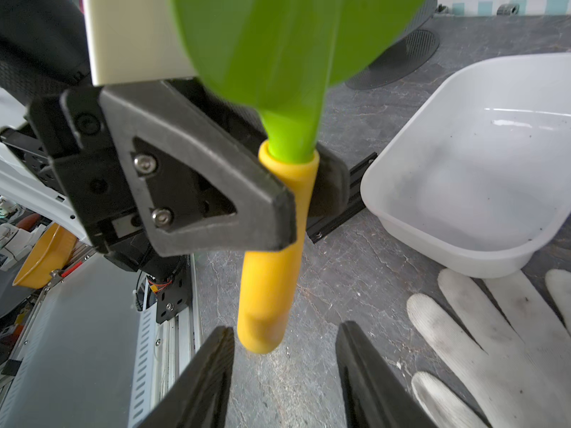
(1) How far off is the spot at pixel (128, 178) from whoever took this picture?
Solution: Approximately 9.8 centimeters
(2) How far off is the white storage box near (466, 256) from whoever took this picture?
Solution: Approximately 19.7 centimeters
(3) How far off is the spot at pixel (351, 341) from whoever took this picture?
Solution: Approximately 8.5 centimeters
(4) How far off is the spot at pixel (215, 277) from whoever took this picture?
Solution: Approximately 41.5 centimeters
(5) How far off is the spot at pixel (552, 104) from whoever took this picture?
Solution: Approximately 27.7 centimeters
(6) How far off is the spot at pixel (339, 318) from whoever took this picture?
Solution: Approximately 27.7 centimeters
